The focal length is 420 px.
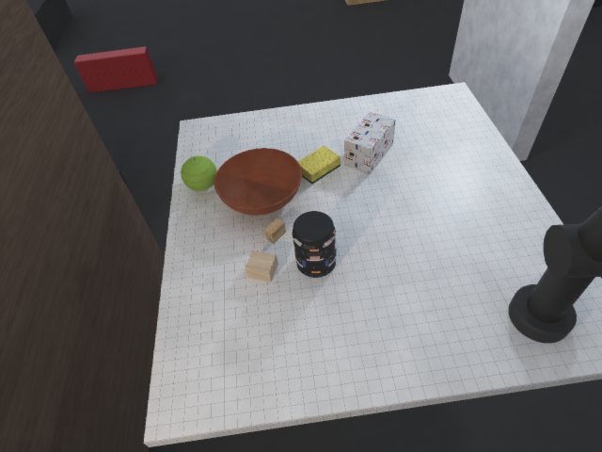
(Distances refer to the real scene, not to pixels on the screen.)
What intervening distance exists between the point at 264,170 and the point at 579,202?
1445 millimetres

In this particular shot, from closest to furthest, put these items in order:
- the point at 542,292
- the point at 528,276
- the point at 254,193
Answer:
the point at 542,292 < the point at 528,276 < the point at 254,193

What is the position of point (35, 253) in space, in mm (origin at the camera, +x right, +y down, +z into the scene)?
(-533, 56, 849)

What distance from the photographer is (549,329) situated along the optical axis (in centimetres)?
69.2

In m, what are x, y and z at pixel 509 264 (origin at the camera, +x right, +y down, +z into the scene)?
(0.402, 0.074, 0.819)

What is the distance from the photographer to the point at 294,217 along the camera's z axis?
3.077 feet

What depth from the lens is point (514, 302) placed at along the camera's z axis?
0.73 metres

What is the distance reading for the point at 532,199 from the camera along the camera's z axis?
0.92 meters

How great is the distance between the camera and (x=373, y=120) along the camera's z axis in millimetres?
1018

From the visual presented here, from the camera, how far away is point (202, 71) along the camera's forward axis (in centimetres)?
268.7

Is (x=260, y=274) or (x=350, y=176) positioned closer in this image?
(x=260, y=274)

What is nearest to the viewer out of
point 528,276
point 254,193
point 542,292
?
point 542,292

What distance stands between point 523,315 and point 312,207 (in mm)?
465

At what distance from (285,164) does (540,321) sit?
0.60m

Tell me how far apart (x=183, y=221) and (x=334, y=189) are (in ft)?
1.15

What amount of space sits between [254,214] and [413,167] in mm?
403

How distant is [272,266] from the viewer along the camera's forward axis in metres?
0.82

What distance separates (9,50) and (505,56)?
5.907ft

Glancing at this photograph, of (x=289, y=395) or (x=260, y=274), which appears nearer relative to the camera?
(x=289, y=395)

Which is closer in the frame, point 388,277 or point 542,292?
point 542,292

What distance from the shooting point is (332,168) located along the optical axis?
1018mm

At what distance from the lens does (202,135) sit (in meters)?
1.16

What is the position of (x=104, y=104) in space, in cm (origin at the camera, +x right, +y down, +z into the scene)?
(-116.5, -71.8, 251.7)
